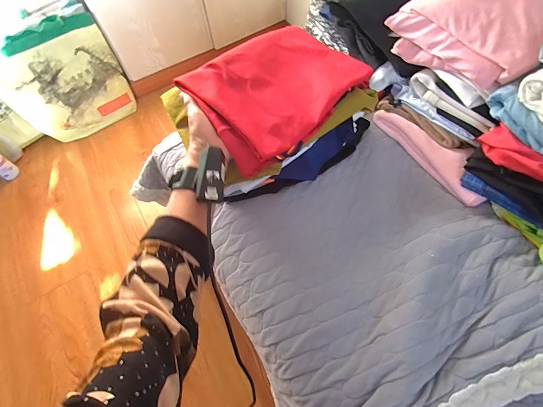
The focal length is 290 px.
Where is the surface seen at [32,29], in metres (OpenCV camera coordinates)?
(-0.717, -0.521, 0.882)

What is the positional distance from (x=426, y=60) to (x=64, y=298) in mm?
1079

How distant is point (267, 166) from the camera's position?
1.505 ft

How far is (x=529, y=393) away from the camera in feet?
1.144

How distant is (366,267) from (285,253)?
12.0 cm

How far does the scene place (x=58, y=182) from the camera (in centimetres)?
107.4

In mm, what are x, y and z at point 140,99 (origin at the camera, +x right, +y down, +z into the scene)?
(-543, -434, 1224)

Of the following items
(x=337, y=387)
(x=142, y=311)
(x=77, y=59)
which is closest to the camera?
(x=142, y=311)

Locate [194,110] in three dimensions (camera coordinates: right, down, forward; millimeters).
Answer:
(-117, -142, 449)

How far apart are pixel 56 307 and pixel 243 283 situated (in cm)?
72.7

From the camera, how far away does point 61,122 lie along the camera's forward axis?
1.091 m

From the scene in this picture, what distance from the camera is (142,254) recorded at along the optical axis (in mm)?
329

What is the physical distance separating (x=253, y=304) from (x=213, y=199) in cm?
18.5

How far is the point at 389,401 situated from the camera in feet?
1.136

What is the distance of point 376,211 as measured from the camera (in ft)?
1.571

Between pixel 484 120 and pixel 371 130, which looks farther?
pixel 371 130

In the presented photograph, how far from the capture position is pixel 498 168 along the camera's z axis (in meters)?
0.438

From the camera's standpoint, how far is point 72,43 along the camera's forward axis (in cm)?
95.0

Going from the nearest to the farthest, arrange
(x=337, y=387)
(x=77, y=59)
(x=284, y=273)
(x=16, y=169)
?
(x=337, y=387)
(x=284, y=273)
(x=77, y=59)
(x=16, y=169)

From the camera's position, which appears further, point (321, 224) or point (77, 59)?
point (77, 59)

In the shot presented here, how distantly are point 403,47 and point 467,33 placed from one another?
0.093 meters

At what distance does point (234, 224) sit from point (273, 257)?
8.9 centimetres

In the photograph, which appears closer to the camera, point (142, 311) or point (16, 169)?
point (142, 311)
